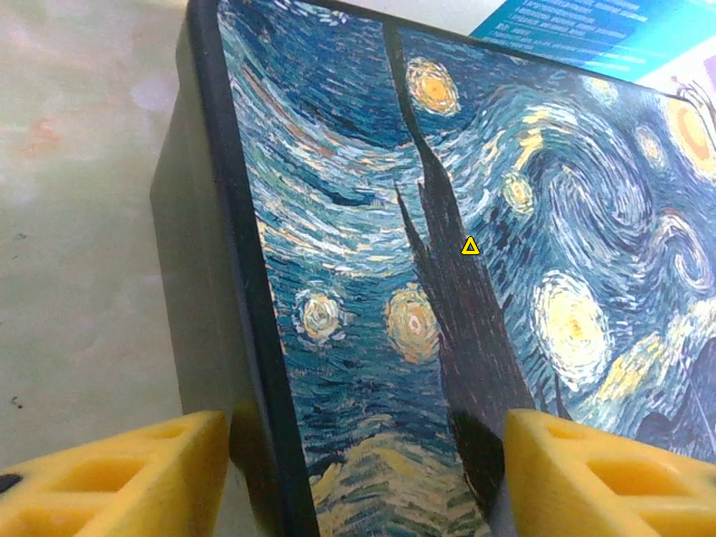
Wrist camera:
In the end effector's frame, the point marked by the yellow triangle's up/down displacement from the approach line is 1.0 inches up.
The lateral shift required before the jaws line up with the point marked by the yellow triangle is 1.0 inches right.
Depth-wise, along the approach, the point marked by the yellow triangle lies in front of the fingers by 1.1 inches.
